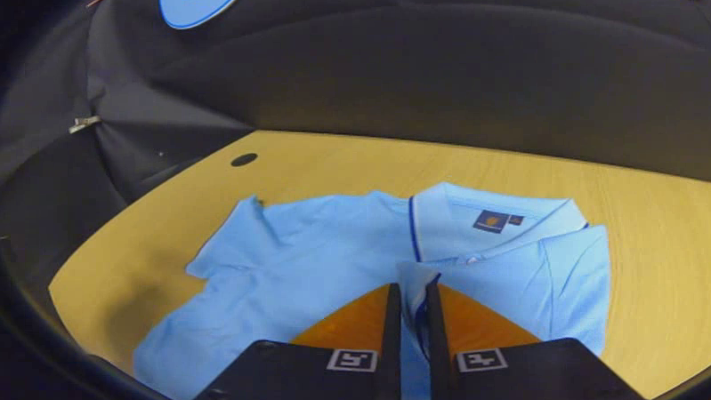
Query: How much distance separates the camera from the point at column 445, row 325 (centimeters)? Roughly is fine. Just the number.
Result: 9
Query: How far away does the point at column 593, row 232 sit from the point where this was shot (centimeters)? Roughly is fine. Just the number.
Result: 18
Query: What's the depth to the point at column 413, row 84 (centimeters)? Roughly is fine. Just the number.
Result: 32
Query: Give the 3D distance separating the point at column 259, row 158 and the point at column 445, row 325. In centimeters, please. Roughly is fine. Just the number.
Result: 47
